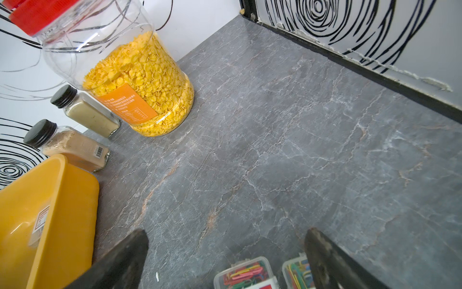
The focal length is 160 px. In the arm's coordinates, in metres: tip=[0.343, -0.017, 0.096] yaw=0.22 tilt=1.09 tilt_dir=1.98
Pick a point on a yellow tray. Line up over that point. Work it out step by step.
Yellow tray: pixel (58, 185)
Spot straight below the gripper: (256, 246)
Gap right in the picture ≈ -0.247 m
Gap up in the picture ≈ 0.064 m
Picture right, in the arm's axes = (cos(yaw), sin(yaw)) = (cos(0.22), sin(0.22)) = (0.976, 0.218)
Picture up, in the arm's axes = (-sin(yaw), cos(yaw)) = (-0.218, 0.976)
Move = gap right · picture right + gap up · picture up = -0.247 · (0.976, 0.218) + 0.064 · (-0.218, 0.976) = (-0.255, 0.009) m
Goal = tip + move = (0.343, -0.017) + (-0.255, 0.009) = (0.088, -0.008) m
Distance to move = √((-0.255)² + 0.009²) = 0.255 m
Lined up already (within 0.02 m)? 0.255 ≥ 0.02, so no
